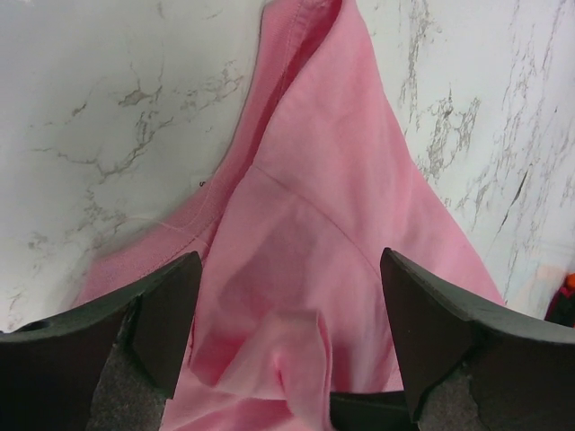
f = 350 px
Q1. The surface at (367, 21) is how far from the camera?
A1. 21.9 centimetres

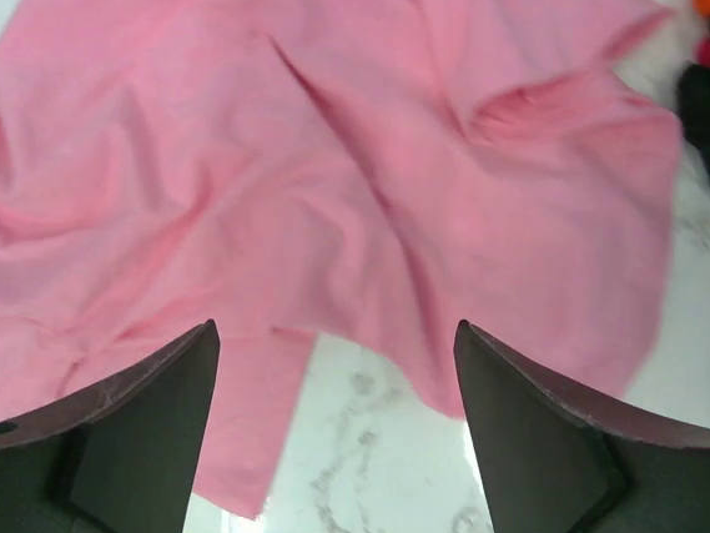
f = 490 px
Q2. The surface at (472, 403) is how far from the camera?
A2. 13.4 centimetres

